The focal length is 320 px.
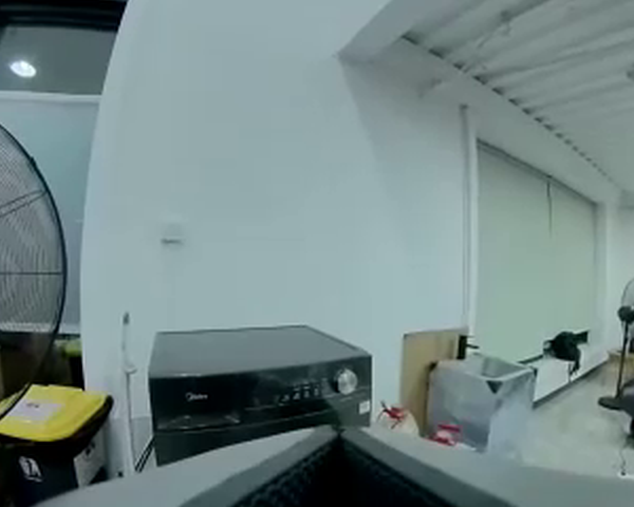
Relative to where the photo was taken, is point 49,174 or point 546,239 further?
point 546,239

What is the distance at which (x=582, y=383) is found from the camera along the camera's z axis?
3198 millimetres

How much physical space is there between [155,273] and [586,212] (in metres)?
5.412

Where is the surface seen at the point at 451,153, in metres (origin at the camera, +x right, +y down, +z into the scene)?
(0.968, -0.740, 2.162)

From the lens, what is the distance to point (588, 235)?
387.6cm

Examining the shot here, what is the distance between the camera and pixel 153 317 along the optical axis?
4.220 ft

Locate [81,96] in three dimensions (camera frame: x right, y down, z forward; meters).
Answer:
(-1.274, -0.862, 1.429)

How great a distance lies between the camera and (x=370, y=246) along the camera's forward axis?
5.929 ft

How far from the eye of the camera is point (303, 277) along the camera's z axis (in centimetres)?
160.8

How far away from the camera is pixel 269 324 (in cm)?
152.1

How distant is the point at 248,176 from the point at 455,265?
5.007 ft

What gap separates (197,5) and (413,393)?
101.98 inches

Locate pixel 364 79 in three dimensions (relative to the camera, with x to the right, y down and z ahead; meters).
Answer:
(0.283, -1.077, 1.823)

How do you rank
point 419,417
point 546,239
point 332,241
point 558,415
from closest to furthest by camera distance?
1. point 332,241
2. point 419,417
3. point 558,415
4. point 546,239

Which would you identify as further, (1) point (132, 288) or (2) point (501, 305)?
(2) point (501, 305)

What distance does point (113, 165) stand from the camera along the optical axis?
122.0cm

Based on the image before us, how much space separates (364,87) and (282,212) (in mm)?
965

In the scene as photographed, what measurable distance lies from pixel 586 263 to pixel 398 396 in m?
3.977

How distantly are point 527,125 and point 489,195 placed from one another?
32.98 inches

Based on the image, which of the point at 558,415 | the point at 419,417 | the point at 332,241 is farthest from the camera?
the point at 558,415

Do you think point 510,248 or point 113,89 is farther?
point 510,248

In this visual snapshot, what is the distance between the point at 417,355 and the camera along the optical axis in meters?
1.935

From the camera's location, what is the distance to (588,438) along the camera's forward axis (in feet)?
6.378
